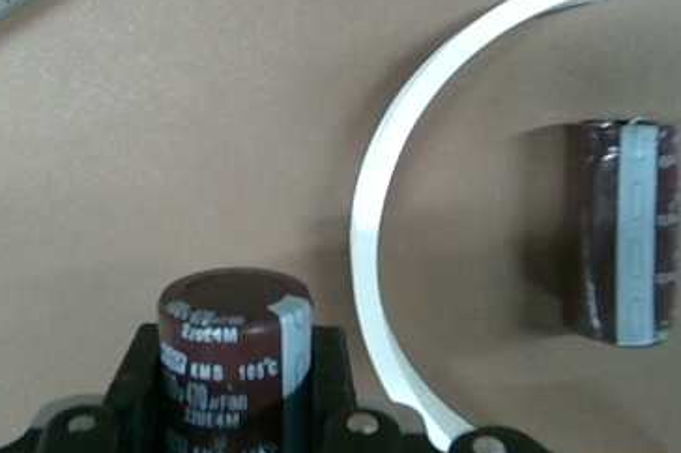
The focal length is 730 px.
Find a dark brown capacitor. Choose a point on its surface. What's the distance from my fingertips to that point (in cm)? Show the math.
Where the fingertips would meet: pixel (239, 392), depth ~ 16.4 cm
Dark brown capacitor: pixel (622, 287), depth ~ 19.9 cm
Ahead = object depth - fingertip depth = 19.9 - 16.4 = 3.5 cm
Right of the fingertips ~ 10.3 cm
Down from the fingertips ~ -1.6 cm
Total distance = sqrt(ahead**2 + right**2 + down**2) = sqrt(3.5**2 + 10.3**2 + (-1.6)**2) = 11.0 cm
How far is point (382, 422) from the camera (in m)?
0.118
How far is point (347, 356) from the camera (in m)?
0.146
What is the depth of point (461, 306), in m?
0.231
